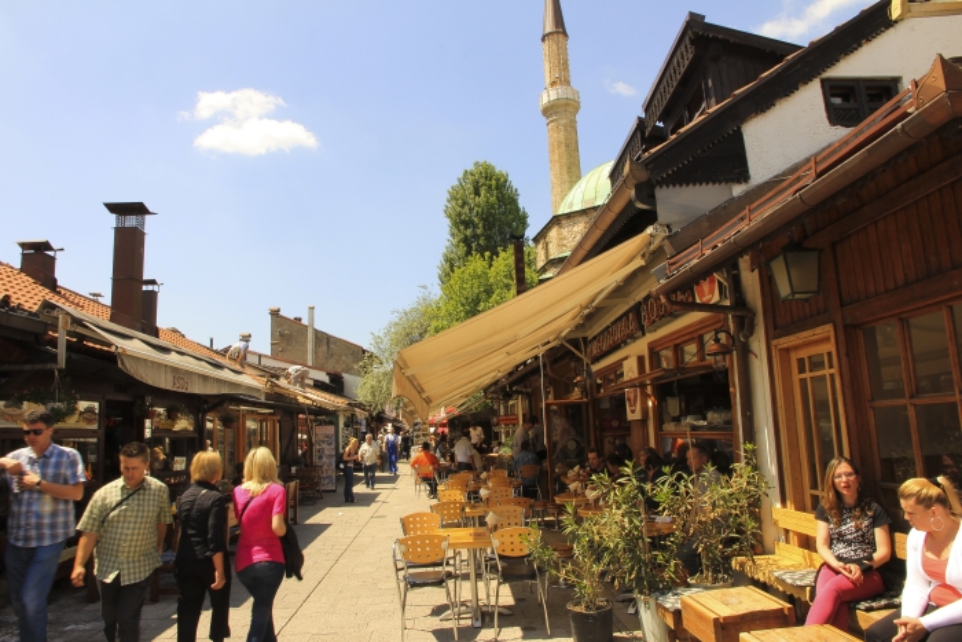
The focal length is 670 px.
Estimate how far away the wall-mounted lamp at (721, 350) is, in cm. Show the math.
Edges: (728, 330), (715, 370)
True span ≈ 37.0 cm
Apparent span = √((728 - 715)² + (370 - 330)²) = 42 px
Depth = focal length · true span / apparent span = 670 · 37.0 / 42 = 590.2 cm
